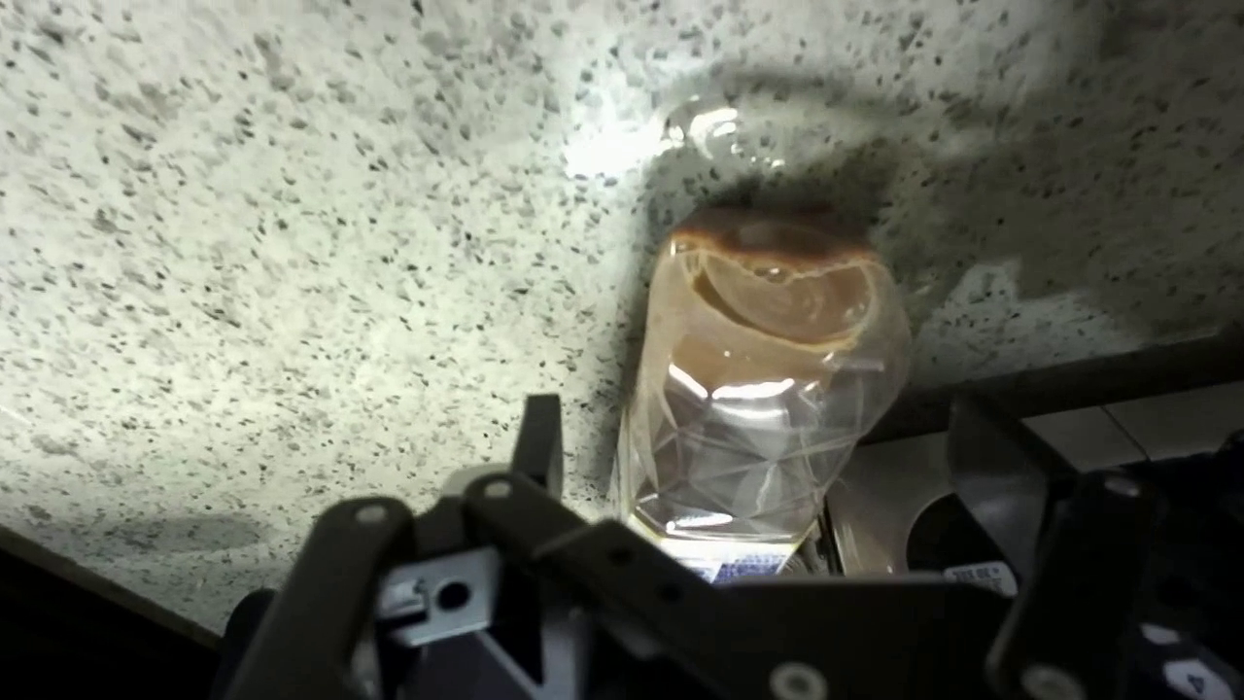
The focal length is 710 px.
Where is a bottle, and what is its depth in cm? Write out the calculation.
Location: (771, 377)
Endpoints: (639, 368), (876, 419)
Size in the image = √((876 − 639)² + (419 − 368)²) = 242 px
Real size ≈ 5.9 cm
Distance = focal length × real size ÷ size in the image = 710 × 5.9 ÷ 242 = 17.3 cm
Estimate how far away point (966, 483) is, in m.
0.152
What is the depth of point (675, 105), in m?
0.168
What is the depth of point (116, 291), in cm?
20.5
